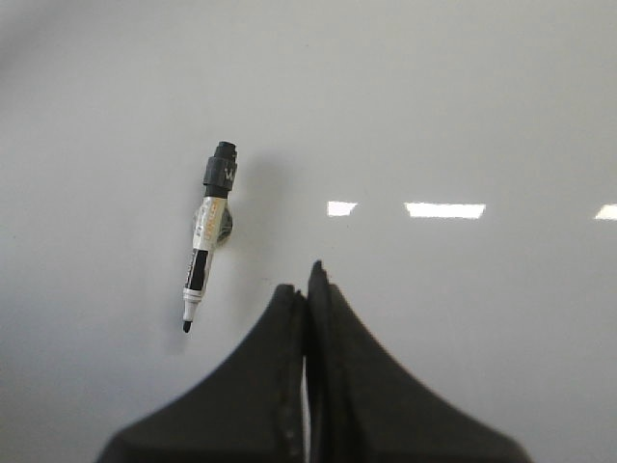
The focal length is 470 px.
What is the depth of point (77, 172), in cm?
36.4
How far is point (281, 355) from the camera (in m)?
0.086
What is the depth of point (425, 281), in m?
0.362
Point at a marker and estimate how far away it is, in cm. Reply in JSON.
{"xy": [222, 168], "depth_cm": 34.0}
